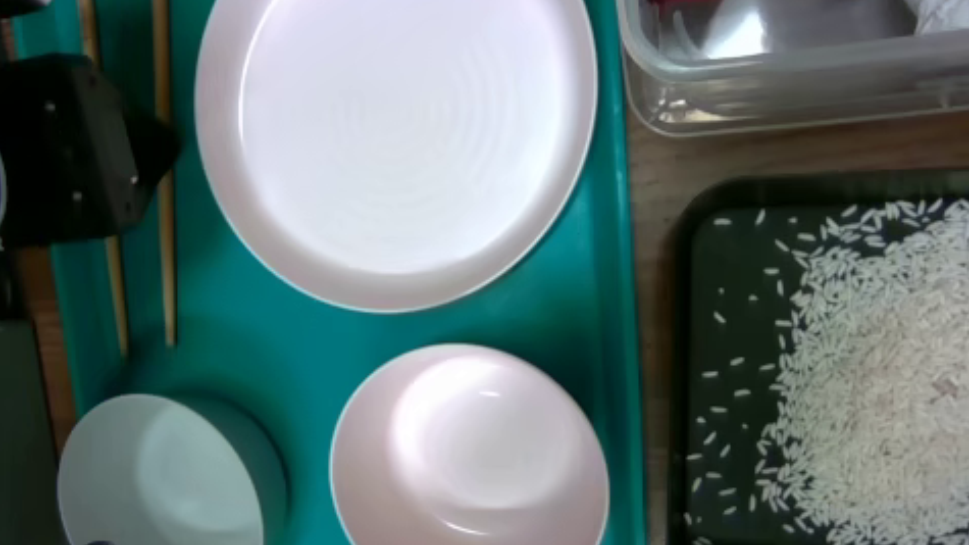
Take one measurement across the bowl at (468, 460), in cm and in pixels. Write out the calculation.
Actual span ≈ 12.0 cm
Opposite edges: (331, 481), (606, 481)
Apparent span = 606 − 331 = 275 px
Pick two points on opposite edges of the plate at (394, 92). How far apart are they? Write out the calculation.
Actual span ≈ 18.1 cm
Opposite edges: (198, 142), (588, 142)
Apparent span = 588 − 198 = 390 px
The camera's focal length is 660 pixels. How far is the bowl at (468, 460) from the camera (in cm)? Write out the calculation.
Depth = focal length × actual span ÷ apparent span = 660 × 12.0 ÷ 275 = 28.8 cm
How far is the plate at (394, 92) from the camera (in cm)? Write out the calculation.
Depth = focal length × actual span ÷ apparent span = 660 × 18.1 ÷ 390 = 30.6 cm
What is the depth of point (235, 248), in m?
0.342
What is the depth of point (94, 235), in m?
0.246
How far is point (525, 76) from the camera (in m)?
0.286
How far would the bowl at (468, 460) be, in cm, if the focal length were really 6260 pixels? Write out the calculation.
Depth = focal length × actual span ÷ apparent span = 6260 × 12.0 ÷ 275 = 273.2 cm
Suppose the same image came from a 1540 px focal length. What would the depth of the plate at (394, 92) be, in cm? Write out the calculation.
Depth = focal length × actual span ÷ apparent span = 1540 × 18.1 ÷ 390 = 71.5 cm
